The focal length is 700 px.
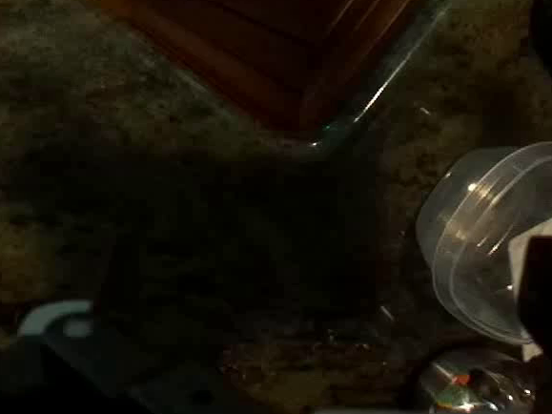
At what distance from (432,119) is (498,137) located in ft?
0.24

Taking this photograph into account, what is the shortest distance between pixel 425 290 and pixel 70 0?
1.353 feet

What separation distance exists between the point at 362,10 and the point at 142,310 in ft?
1.13

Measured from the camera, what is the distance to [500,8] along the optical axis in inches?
22.63

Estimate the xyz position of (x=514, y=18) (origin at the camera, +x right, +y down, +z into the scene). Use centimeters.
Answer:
(19.0, -15.2, 58.4)

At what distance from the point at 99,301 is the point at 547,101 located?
418 millimetres

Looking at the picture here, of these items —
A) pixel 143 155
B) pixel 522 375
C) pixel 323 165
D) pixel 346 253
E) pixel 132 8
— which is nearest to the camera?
pixel 143 155

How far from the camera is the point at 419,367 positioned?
2.313ft

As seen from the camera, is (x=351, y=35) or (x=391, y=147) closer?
(x=391, y=147)

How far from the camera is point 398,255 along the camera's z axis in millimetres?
637

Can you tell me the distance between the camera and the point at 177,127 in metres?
0.50

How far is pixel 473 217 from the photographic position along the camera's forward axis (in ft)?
2.00

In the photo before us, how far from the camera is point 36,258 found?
49.9cm

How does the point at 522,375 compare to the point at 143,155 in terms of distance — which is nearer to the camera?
the point at 143,155

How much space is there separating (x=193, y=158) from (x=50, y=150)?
10.6cm

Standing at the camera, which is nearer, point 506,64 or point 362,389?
point 506,64

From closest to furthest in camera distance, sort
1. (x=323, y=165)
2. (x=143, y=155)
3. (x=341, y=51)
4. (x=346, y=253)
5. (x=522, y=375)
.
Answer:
(x=143, y=155) < (x=323, y=165) < (x=346, y=253) < (x=341, y=51) < (x=522, y=375)

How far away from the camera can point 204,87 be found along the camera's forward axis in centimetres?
50.0

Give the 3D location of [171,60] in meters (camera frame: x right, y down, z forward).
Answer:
(-0.074, -0.103, 0.482)

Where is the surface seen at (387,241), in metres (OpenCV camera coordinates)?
(0.096, 0.030, 0.627)

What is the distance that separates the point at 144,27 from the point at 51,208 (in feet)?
2.39

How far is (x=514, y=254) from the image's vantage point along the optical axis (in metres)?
0.63

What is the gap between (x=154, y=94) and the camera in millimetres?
486
